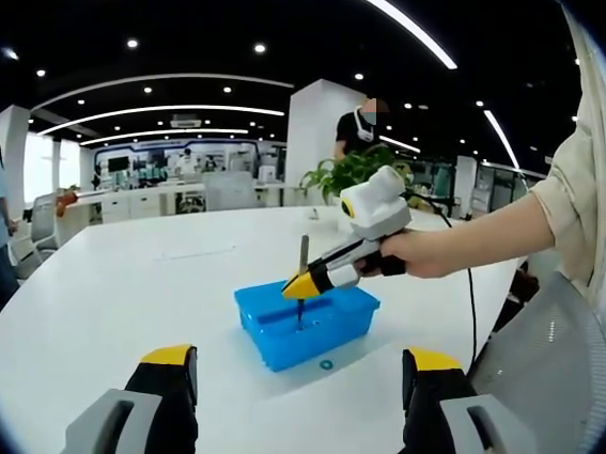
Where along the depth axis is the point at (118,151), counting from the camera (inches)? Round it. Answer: 156
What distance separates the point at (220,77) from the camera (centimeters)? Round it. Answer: 317
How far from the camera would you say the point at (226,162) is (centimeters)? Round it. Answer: 494
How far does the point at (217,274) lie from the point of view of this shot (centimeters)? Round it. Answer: 44
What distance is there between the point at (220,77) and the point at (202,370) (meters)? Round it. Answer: 4.33
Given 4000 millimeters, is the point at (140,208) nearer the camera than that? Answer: Yes.
